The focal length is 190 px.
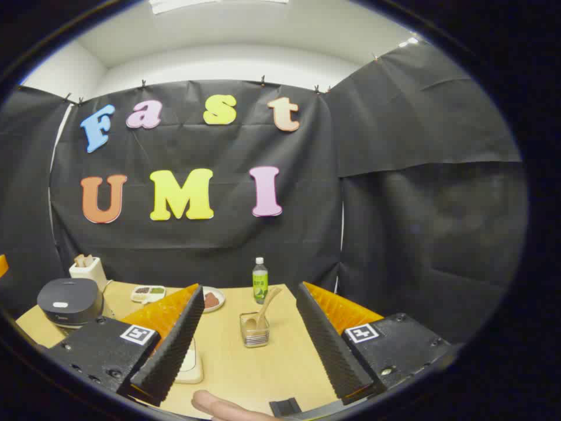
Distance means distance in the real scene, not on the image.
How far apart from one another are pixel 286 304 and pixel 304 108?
129.7 centimetres

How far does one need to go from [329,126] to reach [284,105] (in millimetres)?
329

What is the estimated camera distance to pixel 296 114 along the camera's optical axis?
1085 millimetres

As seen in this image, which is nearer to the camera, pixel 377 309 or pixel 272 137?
pixel 377 309

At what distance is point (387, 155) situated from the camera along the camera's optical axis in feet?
2.472

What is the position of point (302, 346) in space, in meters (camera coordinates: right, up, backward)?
(0.091, -0.442, -0.405)

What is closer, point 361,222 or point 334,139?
point 361,222

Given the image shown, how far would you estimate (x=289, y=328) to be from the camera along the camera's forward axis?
0.505 metres

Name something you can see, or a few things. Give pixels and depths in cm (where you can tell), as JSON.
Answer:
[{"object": "plate", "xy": [213, 299], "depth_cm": 66.3}, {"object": "chopstick holder", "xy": [255, 330], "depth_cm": 39.9}, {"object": "green bottle", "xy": [259, 280], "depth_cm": 68.5}, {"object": "pale dish", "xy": [190, 362]}]

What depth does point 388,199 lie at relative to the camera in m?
0.792

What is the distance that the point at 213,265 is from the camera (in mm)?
946

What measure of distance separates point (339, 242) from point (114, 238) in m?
1.316

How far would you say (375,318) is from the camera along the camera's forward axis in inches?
3.30

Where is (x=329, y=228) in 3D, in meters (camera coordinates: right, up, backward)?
(0.292, -0.121, -1.080)

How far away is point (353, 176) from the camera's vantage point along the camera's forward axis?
1.013 meters

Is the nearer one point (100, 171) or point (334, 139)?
point (100, 171)

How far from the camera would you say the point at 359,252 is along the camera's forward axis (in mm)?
970

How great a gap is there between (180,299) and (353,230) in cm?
104.4
